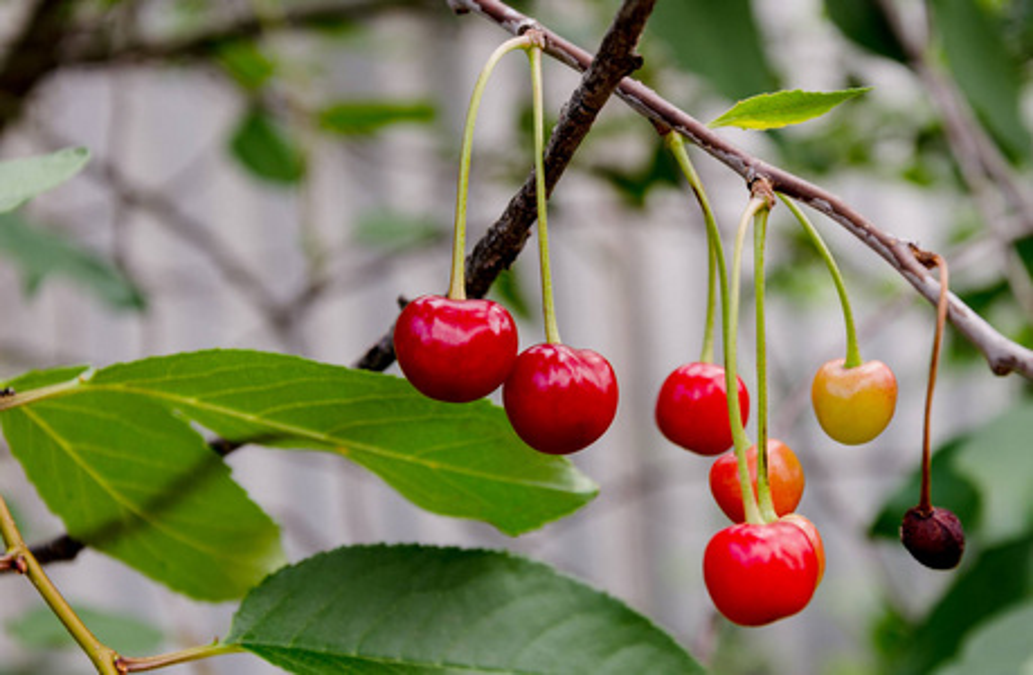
The estimated width of the red cherry at pixel <455, 347> is two centimetres.
The longest visible dimension of the green leaf at pixel <365, 428> is eight centimetres.
